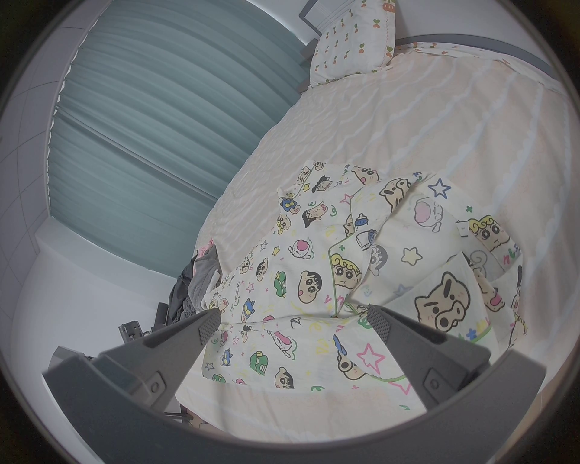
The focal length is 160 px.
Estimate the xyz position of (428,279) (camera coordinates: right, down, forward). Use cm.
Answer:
(13.0, 4.4, 11.3)

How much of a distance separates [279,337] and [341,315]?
114 millimetres

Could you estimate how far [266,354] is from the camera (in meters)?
0.223

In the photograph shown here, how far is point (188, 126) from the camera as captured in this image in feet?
3.499

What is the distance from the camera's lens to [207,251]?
692 millimetres

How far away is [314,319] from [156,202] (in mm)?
1944

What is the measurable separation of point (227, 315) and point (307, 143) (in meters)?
0.555

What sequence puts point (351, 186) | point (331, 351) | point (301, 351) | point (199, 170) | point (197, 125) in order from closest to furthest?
point (331, 351)
point (301, 351)
point (351, 186)
point (197, 125)
point (199, 170)

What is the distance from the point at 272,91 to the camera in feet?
3.516

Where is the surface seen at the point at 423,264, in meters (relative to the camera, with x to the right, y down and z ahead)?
(0.139, 0.033, 0.130)

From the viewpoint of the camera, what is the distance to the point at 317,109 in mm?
544

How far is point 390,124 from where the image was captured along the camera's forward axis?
230mm

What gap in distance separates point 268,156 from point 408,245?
73.0 centimetres

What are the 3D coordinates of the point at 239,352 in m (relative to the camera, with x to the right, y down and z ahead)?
(-0.101, 0.242, 0.260)

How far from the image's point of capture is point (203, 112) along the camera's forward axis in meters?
1.035

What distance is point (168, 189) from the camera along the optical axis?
134.3 centimetres

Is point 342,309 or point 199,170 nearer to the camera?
point 342,309

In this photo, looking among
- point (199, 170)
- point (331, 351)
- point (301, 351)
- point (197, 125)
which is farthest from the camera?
point (199, 170)

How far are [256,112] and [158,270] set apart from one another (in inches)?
97.56

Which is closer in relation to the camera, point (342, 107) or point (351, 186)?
point (351, 186)

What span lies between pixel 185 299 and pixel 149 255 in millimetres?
1763

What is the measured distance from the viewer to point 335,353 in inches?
5.97

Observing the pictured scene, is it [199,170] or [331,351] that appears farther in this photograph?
[199,170]
